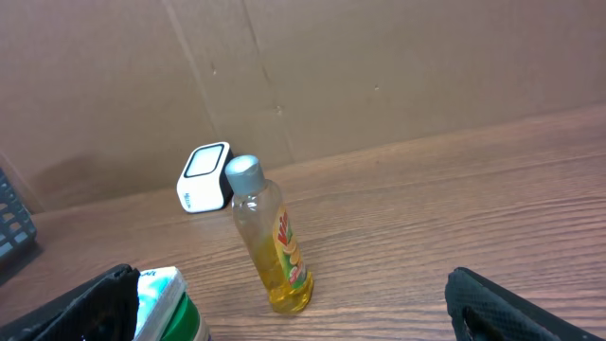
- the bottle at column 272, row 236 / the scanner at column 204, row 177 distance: 0.31 meters
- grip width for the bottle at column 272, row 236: 0.05 meters
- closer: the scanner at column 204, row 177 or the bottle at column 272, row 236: the bottle
